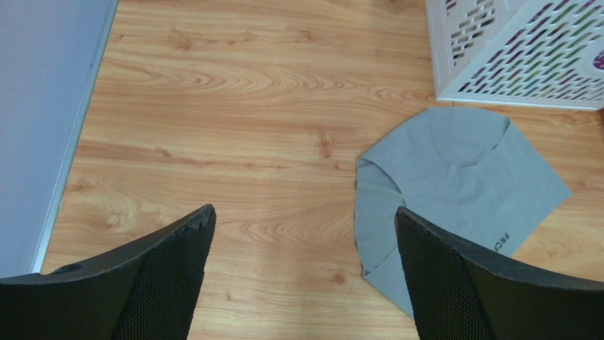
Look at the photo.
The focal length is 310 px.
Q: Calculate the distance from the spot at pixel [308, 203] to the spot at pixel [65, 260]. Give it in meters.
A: 0.296 m.
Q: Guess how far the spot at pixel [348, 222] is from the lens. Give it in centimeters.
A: 39.2 cm.
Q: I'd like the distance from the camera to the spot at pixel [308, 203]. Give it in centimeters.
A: 39.5 cm.
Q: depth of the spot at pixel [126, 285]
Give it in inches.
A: 3.0 in.
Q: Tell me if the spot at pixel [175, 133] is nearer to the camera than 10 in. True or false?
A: False.
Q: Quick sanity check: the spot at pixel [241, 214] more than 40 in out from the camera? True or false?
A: False.
